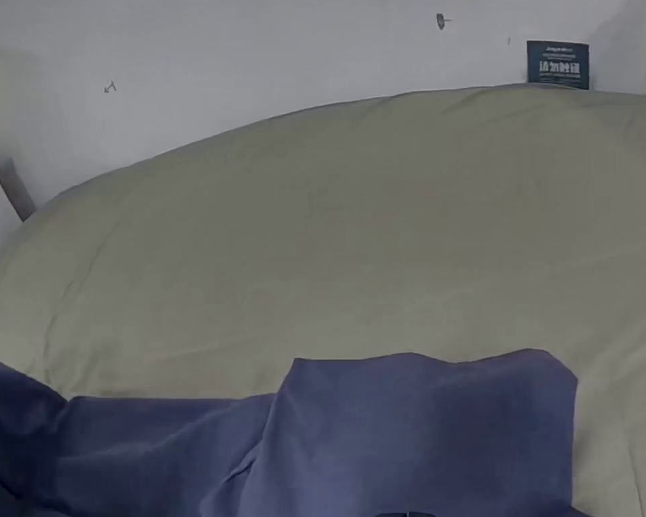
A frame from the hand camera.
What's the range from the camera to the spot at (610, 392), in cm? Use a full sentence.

In camera coordinates, the spot at (610, 392) has a depth of 18.4 cm.

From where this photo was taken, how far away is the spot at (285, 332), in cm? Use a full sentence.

From the viewpoint of this photo, the spot at (285, 332) is 30.9 cm away.

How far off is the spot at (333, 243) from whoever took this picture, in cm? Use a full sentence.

The spot at (333, 243) lies at roughly 39.5 cm from the camera.

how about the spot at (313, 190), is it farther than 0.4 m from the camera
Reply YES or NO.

YES.

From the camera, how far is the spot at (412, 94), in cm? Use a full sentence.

The distance between the lens and the spot at (412, 94) is 88.9 cm.

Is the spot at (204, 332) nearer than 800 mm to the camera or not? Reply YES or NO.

YES.

